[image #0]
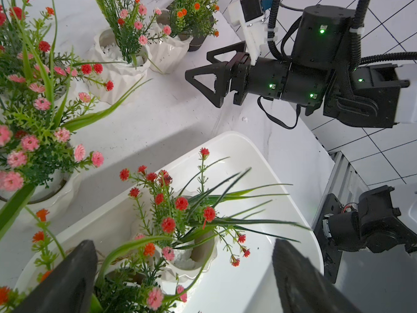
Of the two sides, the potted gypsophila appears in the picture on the left.
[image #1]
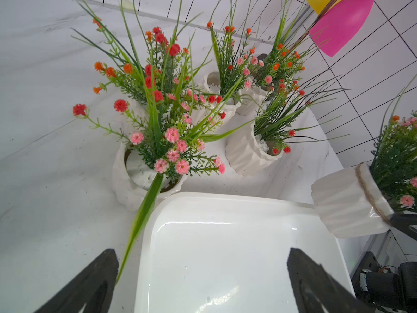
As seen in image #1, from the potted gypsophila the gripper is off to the left.
